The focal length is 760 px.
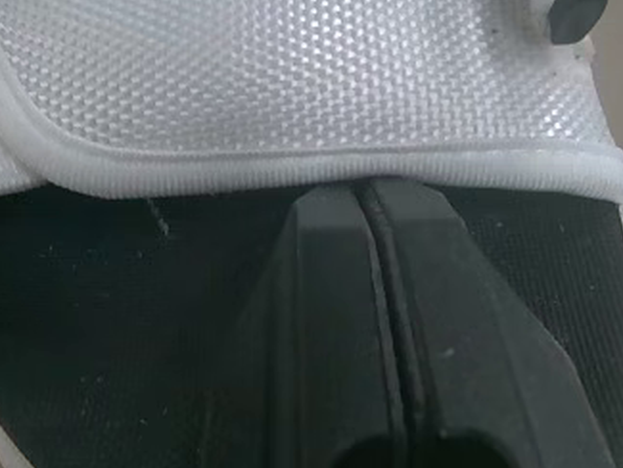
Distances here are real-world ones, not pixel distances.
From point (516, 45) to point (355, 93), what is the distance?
25 millimetres

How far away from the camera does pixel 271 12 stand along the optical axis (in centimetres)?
9.2

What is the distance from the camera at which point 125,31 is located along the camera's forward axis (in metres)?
0.09

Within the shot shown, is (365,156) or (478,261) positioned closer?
(478,261)

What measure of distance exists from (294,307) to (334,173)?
35 millimetres

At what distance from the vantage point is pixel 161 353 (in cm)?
9.4

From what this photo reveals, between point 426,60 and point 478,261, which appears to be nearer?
point 478,261

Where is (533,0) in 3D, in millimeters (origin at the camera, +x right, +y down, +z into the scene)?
(30, -31, 99)

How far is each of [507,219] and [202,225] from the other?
0.132 feet

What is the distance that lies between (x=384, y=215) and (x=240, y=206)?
3.1cm

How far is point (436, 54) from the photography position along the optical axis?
0.10 meters

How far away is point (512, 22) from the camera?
0.10 meters

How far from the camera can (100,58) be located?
0.301 feet

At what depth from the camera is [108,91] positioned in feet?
0.30

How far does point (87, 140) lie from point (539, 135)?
57mm

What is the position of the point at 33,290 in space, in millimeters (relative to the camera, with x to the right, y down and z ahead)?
(-37, 7, 101)

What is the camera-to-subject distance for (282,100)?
91mm

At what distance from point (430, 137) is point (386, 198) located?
22 mm

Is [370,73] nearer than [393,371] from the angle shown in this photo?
No

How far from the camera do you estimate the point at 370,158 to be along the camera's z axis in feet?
0.32

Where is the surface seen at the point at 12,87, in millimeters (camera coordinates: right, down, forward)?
(-37, -18, 91)
